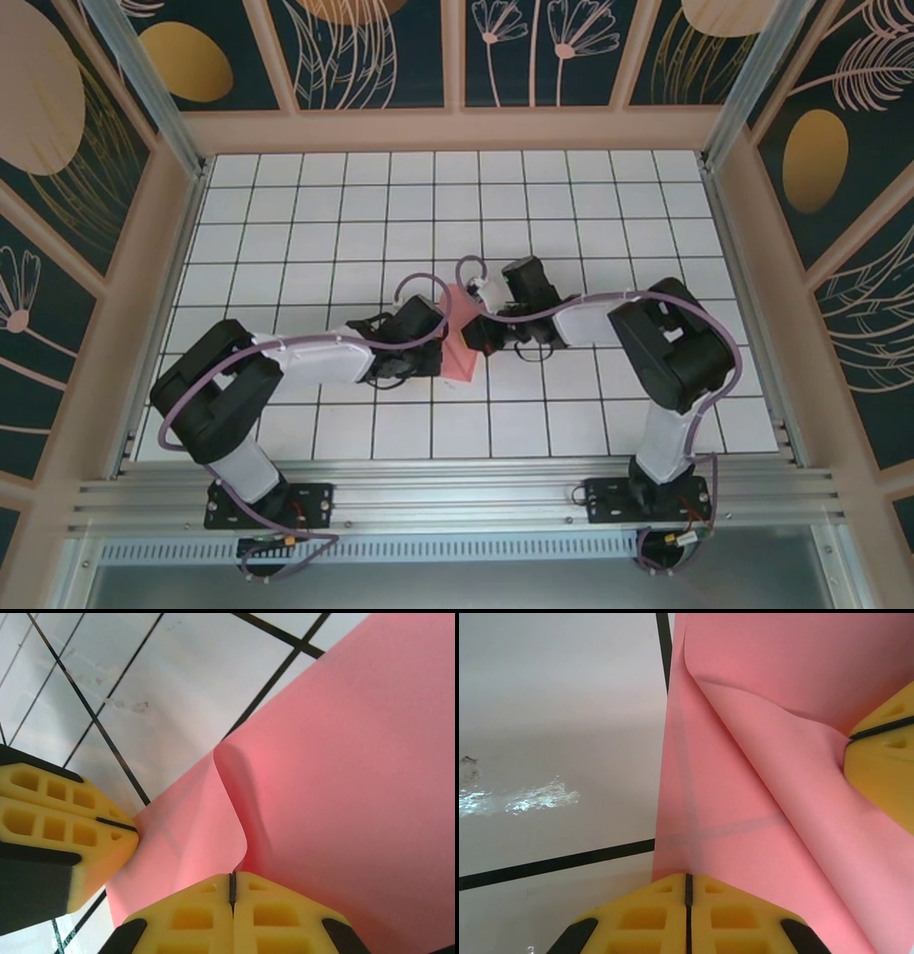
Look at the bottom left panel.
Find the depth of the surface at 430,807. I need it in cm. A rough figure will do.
8 centimetres, roughly.

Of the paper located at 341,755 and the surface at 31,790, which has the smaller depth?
Should be the paper located at 341,755.

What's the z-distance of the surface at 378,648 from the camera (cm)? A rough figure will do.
The depth is 10 centimetres.

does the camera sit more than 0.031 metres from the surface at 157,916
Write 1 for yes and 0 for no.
1

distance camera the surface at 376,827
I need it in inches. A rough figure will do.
That's 3 inches.

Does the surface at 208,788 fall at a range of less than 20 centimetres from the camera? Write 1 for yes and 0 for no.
1

